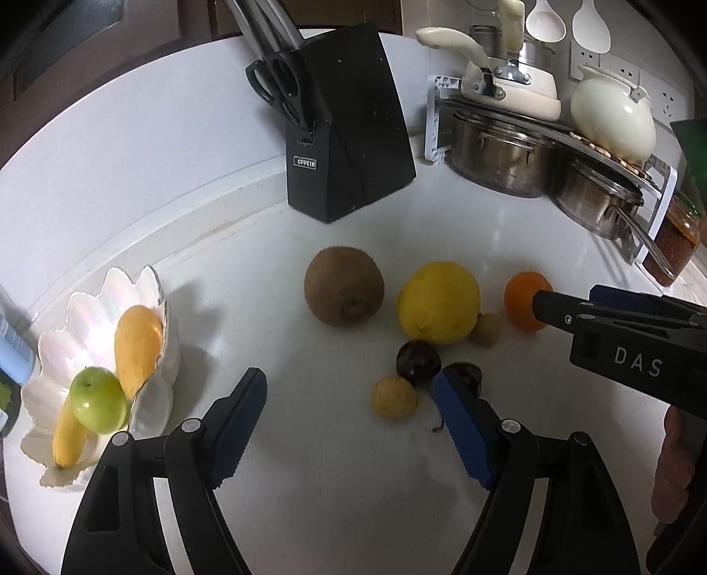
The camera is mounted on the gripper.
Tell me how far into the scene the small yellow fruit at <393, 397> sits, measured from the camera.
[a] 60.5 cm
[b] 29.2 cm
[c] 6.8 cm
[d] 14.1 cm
[d] 14.1 cm
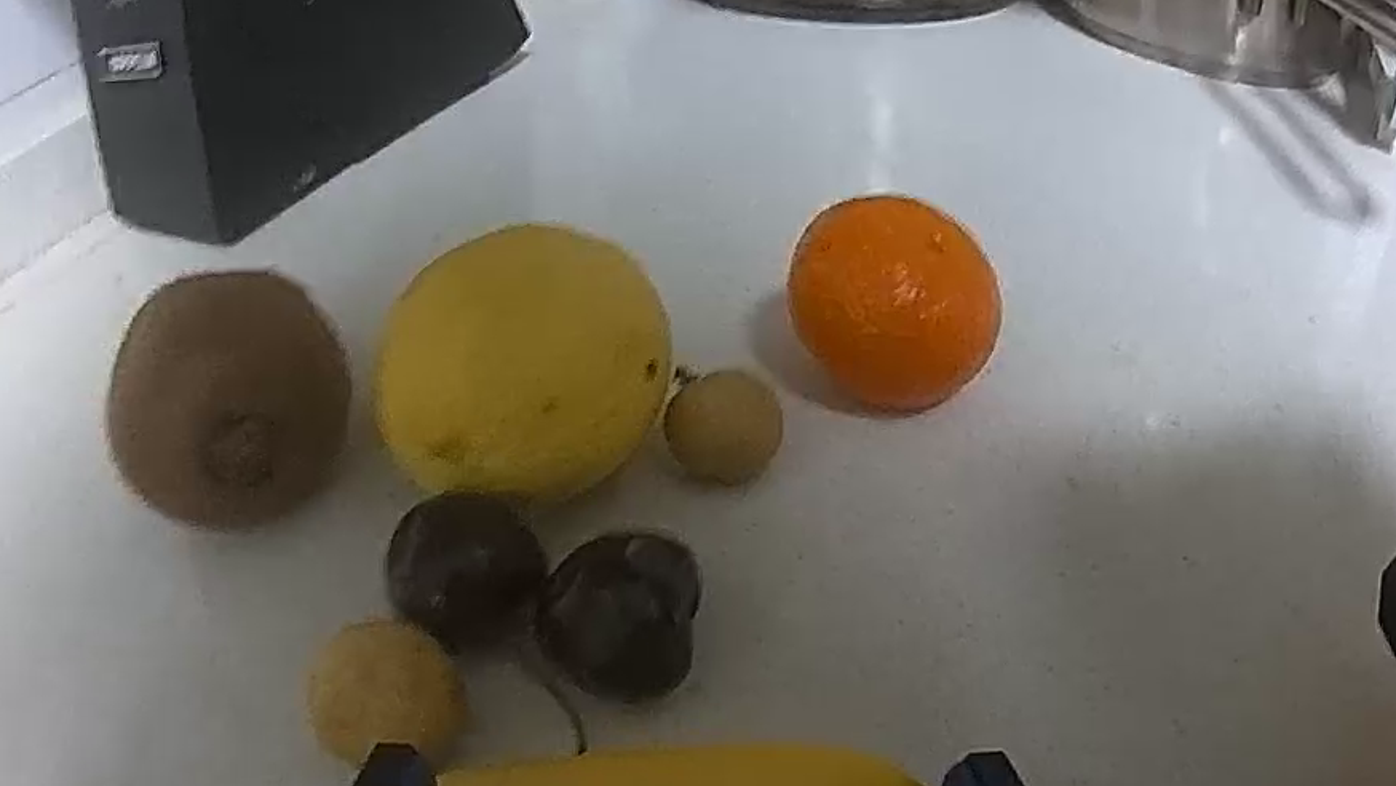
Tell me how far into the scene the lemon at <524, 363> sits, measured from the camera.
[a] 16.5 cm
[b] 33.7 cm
[a] 16.5 cm
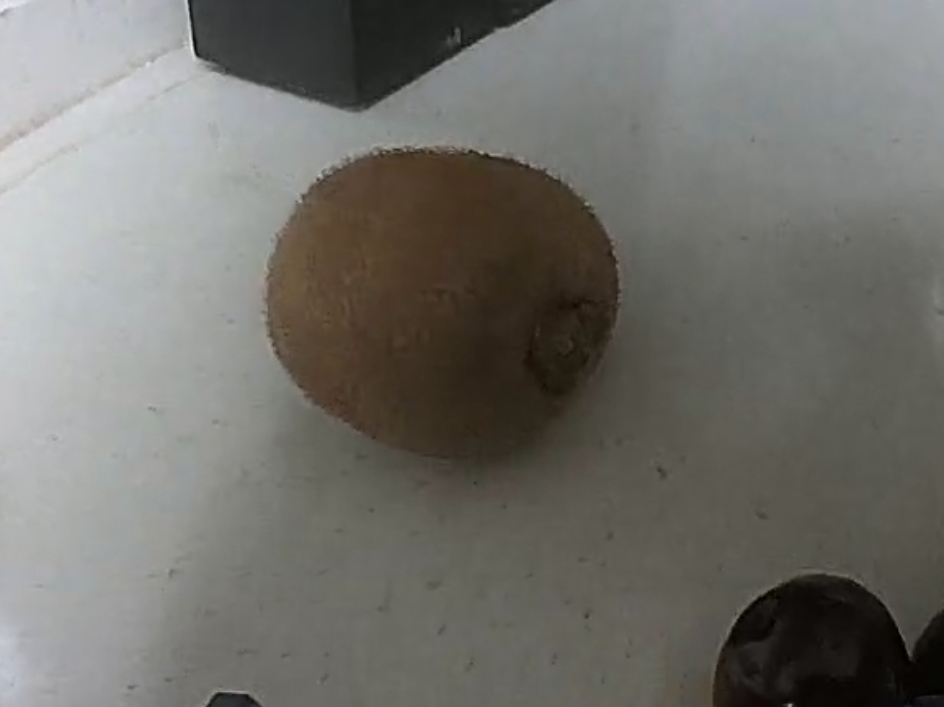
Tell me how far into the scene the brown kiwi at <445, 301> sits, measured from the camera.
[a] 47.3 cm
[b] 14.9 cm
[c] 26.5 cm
[b] 14.9 cm
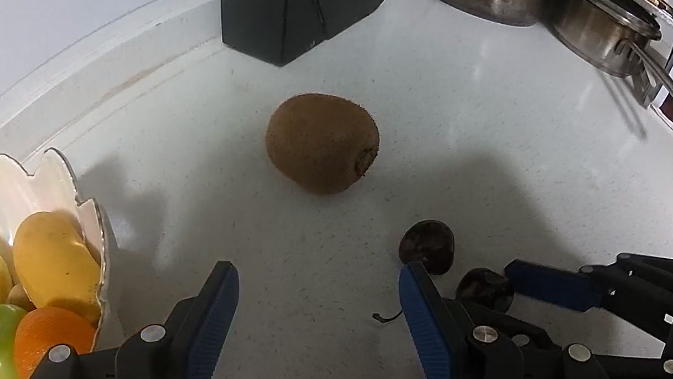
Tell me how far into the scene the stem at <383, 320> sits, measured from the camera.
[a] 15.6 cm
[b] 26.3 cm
[a] 15.6 cm
